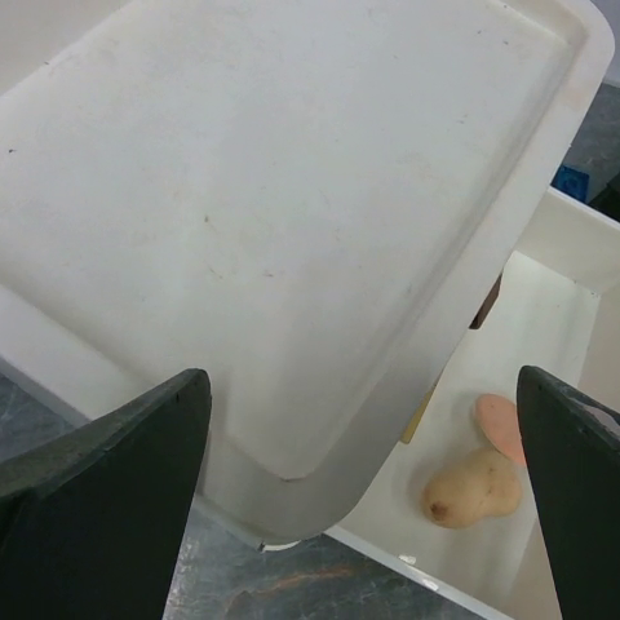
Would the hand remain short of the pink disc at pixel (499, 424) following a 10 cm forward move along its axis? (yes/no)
no
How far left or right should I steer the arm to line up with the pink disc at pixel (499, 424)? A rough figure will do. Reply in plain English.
The left-right offset of the pink disc at pixel (499, 424) with respect to the end effector is 8 cm to the right.
